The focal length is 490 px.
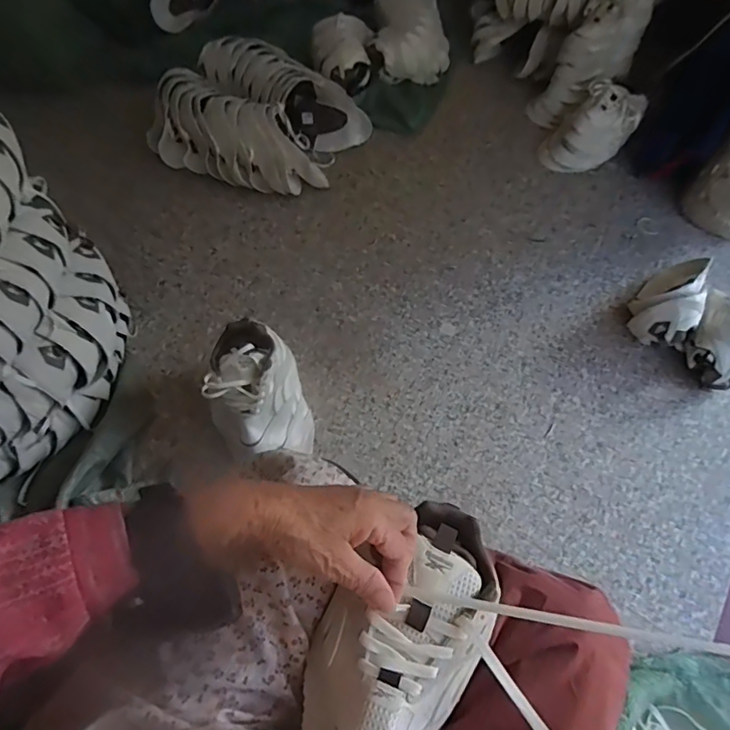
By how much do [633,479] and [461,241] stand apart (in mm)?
611

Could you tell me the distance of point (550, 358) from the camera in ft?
3.296

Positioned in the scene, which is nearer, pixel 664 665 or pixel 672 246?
pixel 664 665

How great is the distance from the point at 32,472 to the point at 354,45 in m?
1.252

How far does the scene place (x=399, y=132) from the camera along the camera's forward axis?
1.324 meters

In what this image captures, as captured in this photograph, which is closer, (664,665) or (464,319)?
(664,665)

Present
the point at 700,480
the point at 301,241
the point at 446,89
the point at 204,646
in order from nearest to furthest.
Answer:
the point at 204,646, the point at 700,480, the point at 301,241, the point at 446,89

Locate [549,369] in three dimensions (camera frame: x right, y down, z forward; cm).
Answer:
(37.0, 0.8, 99.2)

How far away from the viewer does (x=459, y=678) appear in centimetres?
37.6

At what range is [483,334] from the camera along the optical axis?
3.365 ft

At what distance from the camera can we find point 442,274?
3.599 ft

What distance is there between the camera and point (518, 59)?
145.3 centimetres

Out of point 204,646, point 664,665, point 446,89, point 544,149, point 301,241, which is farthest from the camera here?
point 446,89

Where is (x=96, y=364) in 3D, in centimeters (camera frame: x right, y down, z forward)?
(-43.6, -0.1, 80.2)

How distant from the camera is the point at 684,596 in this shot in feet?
2.633

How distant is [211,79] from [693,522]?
1.425 meters

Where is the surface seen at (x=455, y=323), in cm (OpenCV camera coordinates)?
(19.0, -8.7, 103.4)

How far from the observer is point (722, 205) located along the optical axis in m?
1.133

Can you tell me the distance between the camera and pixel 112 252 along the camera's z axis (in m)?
1.077

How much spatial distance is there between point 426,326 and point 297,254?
33.6cm

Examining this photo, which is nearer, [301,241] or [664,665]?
[664,665]

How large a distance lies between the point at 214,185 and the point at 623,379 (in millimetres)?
1006

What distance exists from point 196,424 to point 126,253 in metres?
0.442
